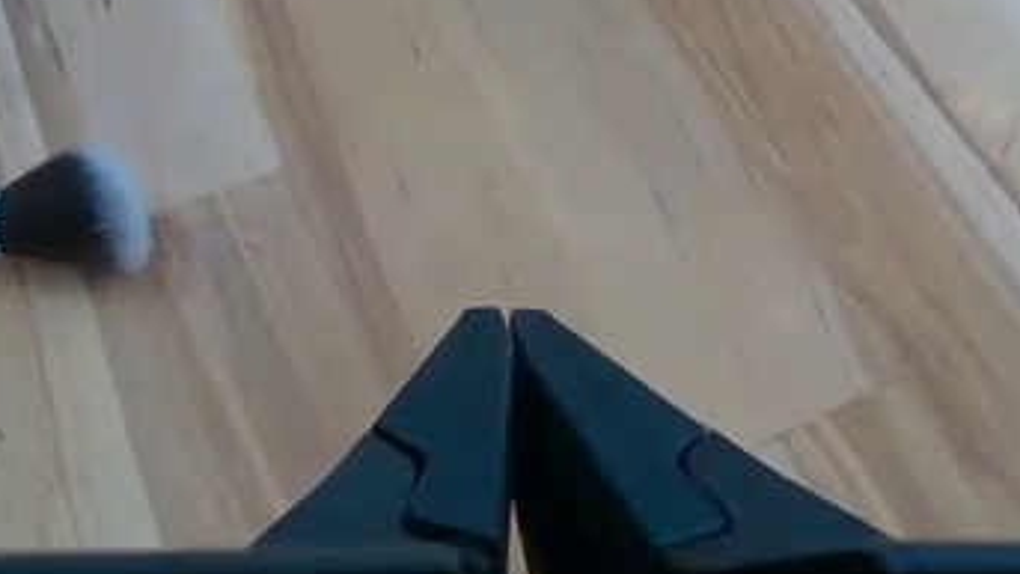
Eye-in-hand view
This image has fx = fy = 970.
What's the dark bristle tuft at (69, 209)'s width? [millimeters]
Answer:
27 mm
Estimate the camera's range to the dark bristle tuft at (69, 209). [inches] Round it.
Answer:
7 in
